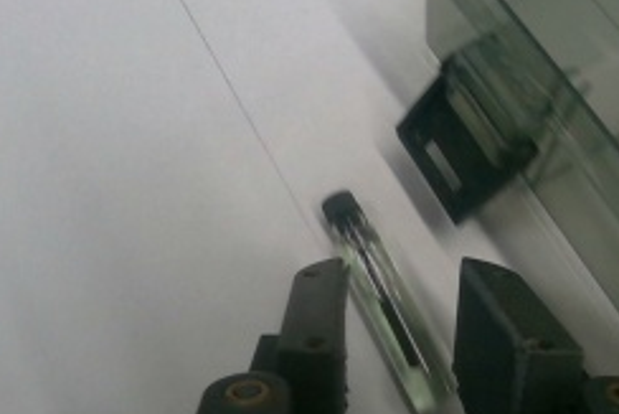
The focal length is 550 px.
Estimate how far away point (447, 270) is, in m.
0.13
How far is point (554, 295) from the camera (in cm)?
12.3
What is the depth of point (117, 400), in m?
0.13
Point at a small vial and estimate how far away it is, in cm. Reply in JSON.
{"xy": [386, 308], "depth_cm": 12.3}
